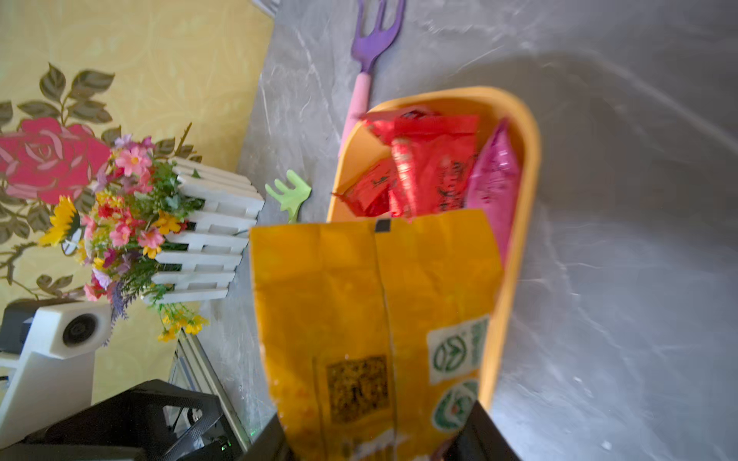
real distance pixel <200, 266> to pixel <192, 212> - 11 cm
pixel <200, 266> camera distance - 44 cm
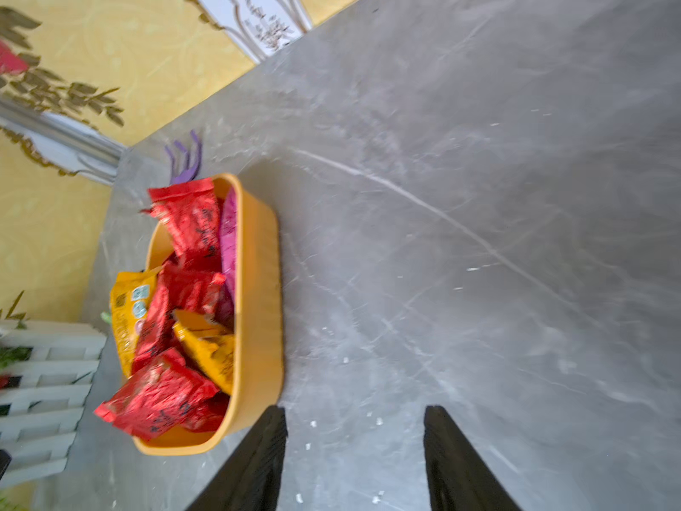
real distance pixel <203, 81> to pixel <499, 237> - 56 cm
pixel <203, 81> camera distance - 53 cm
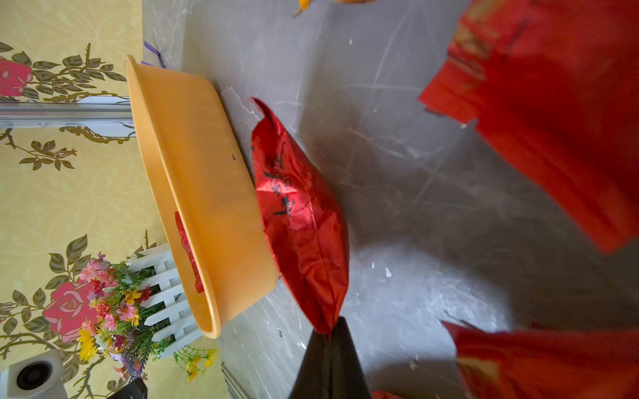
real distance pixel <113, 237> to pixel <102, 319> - 24 cm
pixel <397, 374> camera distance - 13 cm
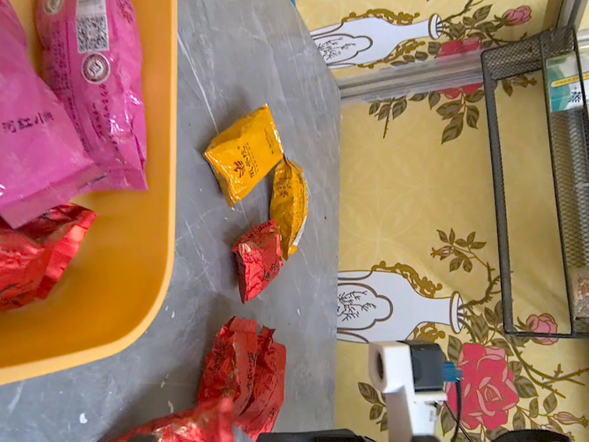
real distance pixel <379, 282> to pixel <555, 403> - 32 cm
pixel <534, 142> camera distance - 76 cm
